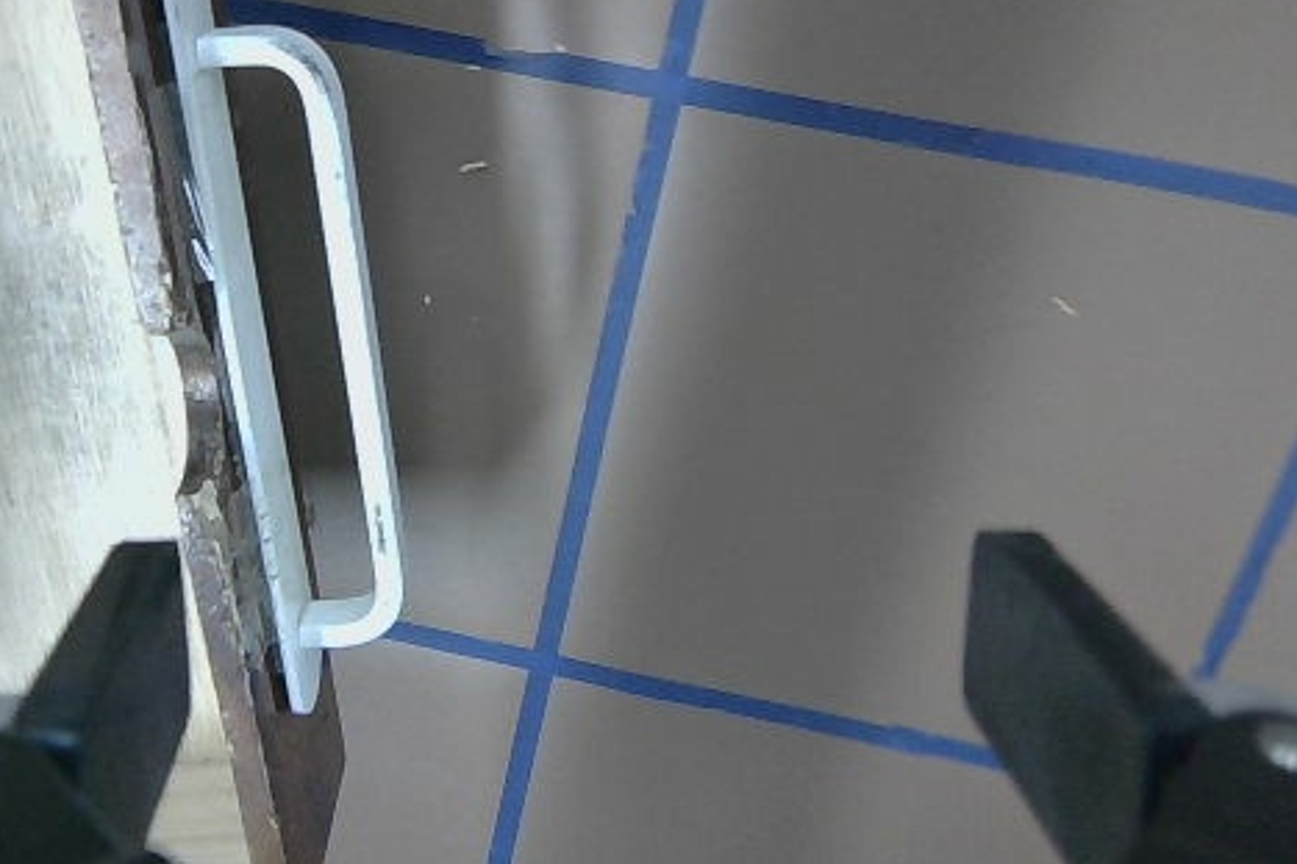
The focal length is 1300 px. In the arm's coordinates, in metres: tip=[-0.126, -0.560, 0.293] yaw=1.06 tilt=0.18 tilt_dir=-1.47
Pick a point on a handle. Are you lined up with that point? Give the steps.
Handle: at (312, 623)
Going straight down, the gripper lands at: (658, 97)
Error right in the image ~ -0.084 m
Error up in the image ~ -0.114 m
Image right, in the arm's axes = (cos(yaw), sin(yaw)) = (cos(1.06), sin(1.06)) = (0.489, 0.872)
Image up, in the arm's axes = (-sin(yaw), cos(yaw)) = (-0.872, 0.489)
Move = error right * image right + error up * image up = -0.084 * (0.489, 0.872) + (-0.114) * (-0.872, 0.489) = (0.058, -0.129) m
Goal = tip + move = (-0.126, -0.560) + (0.058, -0.129) = (-0.068, -0.689) m
Distance to move = sqrt(0.058**2 + (-0.129)**2) = 0.141 m
Lined up (within 0.02 m)? 0.141 >= 0.02, so no
